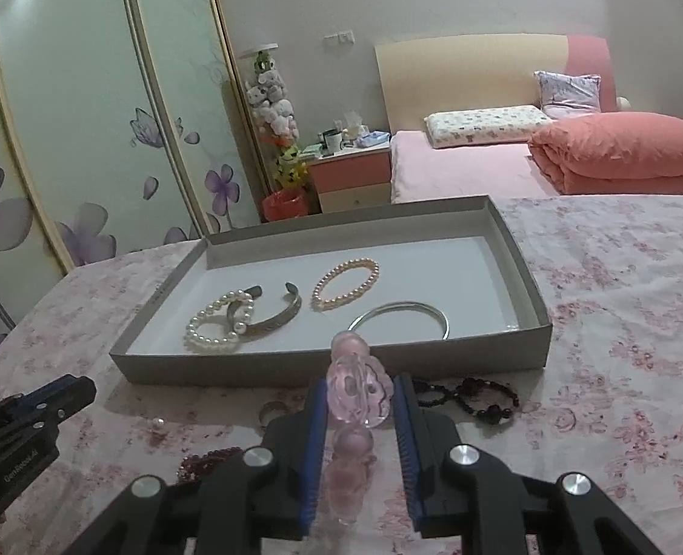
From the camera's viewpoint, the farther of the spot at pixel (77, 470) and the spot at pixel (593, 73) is the spot at pixel (593, 73).
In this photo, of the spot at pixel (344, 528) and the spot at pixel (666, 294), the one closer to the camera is the spot at pixel (344, 528).
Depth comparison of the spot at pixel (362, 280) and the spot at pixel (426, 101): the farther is the spot at pixel (426, 101).
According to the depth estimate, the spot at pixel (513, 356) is 19.5 centimeters from the camera.
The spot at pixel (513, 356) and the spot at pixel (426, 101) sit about 209.1 centimeters from each other.
